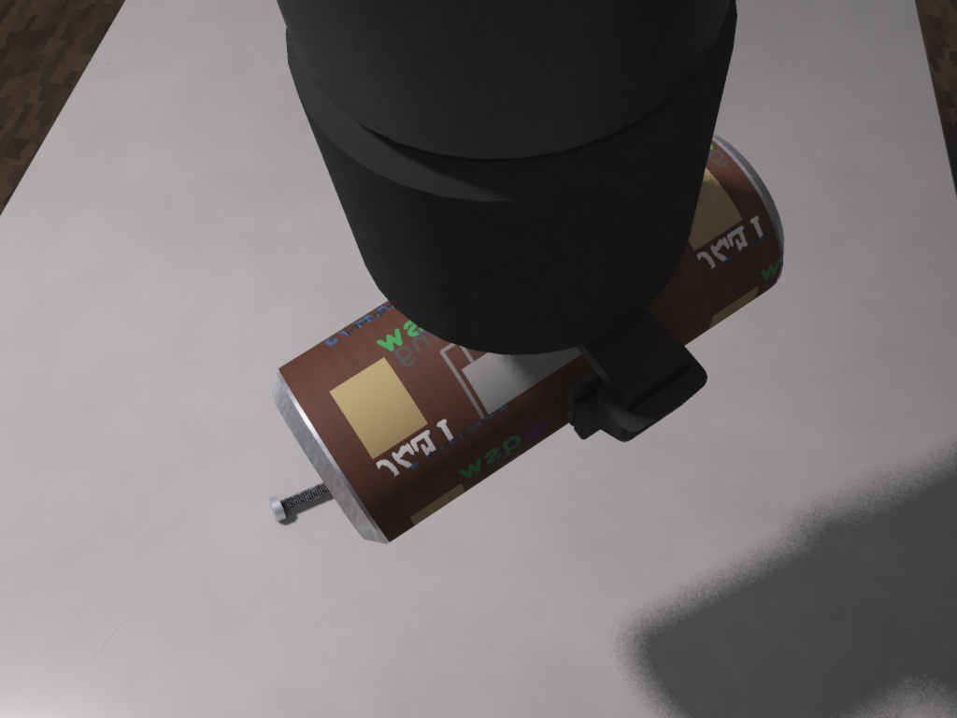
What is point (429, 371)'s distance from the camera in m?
0.225

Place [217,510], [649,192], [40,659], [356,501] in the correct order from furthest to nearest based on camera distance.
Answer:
[217,510], [40,659], [356,501], [649,192]

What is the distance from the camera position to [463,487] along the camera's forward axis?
0.239 meters

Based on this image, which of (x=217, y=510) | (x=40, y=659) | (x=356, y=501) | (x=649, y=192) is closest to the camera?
(x=649, y=192)

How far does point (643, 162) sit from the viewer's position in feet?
0.447

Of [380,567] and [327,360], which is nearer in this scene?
[327,360]

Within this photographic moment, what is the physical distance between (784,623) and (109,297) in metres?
0.365

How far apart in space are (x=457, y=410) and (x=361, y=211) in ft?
0.258

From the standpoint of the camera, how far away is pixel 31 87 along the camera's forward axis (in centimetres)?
154.6

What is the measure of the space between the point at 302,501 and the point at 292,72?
0.999 ft

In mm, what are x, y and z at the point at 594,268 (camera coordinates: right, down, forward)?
(19, -15, 158)

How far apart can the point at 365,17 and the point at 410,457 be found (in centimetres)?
13.1

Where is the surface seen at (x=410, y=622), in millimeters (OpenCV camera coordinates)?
(-29, 112, 405)

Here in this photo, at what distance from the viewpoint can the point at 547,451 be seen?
0.456 meters

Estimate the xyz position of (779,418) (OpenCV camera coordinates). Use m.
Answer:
(0.150, 0.030, 0.474)

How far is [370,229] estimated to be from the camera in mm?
162

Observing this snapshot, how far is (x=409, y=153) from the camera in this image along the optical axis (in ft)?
0.446

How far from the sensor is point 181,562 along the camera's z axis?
415 mm

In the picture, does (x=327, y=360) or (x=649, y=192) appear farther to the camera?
(x=327, y=360)

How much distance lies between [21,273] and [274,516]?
20.3cm

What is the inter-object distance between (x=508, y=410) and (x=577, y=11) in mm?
135

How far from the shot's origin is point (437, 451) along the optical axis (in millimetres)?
227
